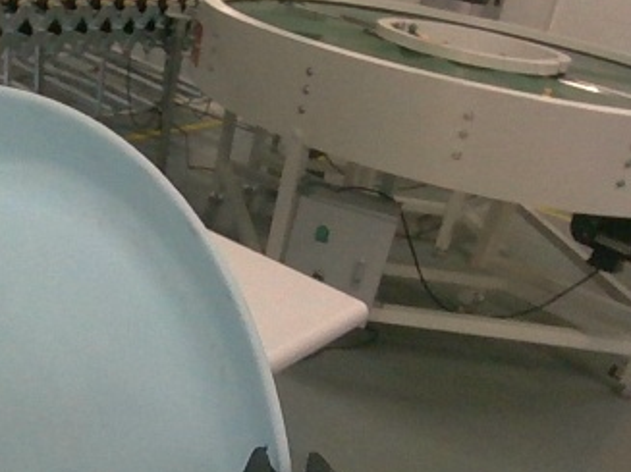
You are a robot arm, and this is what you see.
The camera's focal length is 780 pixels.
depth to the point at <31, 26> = 2143 mm
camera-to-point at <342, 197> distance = 2012 mm
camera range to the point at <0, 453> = 128 mm
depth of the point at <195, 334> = 125 mm
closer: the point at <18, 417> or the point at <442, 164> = the point at <18, 417>
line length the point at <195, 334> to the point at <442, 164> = 1714 mm
